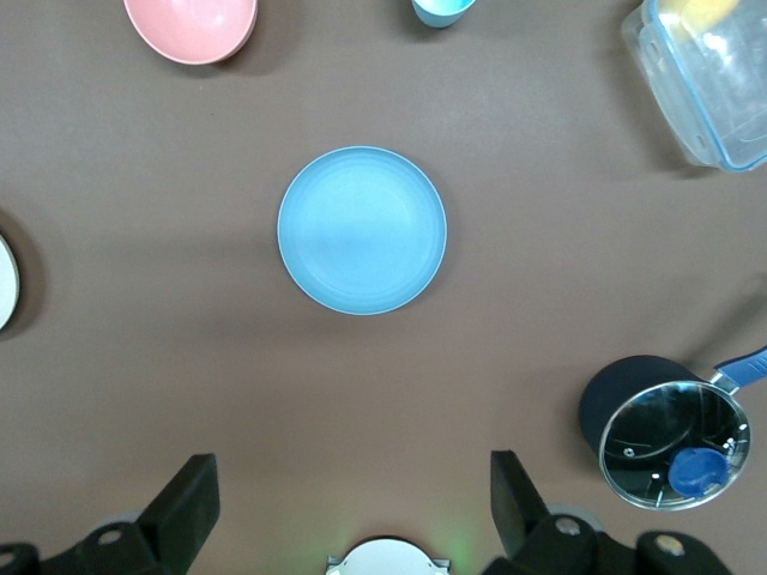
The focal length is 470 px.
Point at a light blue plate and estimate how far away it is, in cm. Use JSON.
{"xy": [362, 231], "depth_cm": 56.7}
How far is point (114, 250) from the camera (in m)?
0.584
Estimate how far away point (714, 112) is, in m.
0.457
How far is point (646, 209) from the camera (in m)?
0.545
